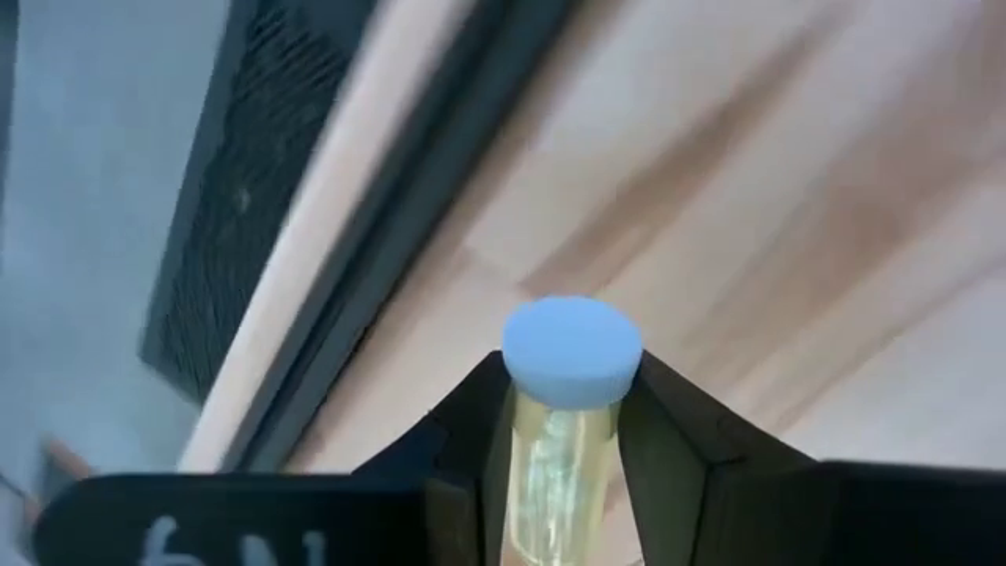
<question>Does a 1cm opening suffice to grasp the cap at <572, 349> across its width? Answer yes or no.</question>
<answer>No</answer>
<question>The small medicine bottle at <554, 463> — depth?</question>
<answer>I'd estimate 9.9cm.</answer>
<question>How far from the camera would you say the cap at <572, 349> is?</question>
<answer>Its depth is about 9.3cm.</answer>
